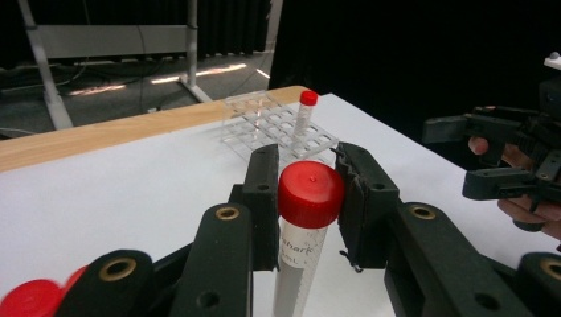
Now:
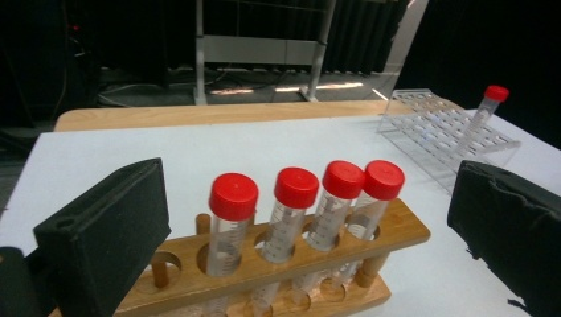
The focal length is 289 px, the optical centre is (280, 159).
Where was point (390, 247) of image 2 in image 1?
out of view
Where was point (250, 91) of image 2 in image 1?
[122, 87]
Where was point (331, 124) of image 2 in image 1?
[170, 141]
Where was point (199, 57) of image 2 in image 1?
[38, 55]
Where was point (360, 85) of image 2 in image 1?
[244, 66]
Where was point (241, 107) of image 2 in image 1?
[58, 135]
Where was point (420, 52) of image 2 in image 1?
[287, 32]
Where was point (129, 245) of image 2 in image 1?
on the gripper
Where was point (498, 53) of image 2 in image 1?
[350, 31]
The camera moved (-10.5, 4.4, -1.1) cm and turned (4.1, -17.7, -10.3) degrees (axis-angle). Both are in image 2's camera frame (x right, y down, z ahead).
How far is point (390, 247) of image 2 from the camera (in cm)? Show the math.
Match in image 1: out of view, so can't triangulate
Depth ≈ 17.7 cm
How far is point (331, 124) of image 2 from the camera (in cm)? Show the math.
Match in image 1: (170, 141)
Lens distortion: small
Corrected for the turn = (170, 141) rotated by (-4.1, 17.7, 10.3) degrees = (267, 152)
Parallax in x = 267 − 331 = -64 px
Pixels from centre = 267 − 280 = -13 px
Depth = (focal length × move right − pixels from centre × move ahead) ÷ parallax = (289 × (-10.5) − (-13) × (-1.1)) ÷ (-64) = (-3034.5 − 14.3) ÷ (-64) = -3048.8 ÷ (-64) = 47.6 cm
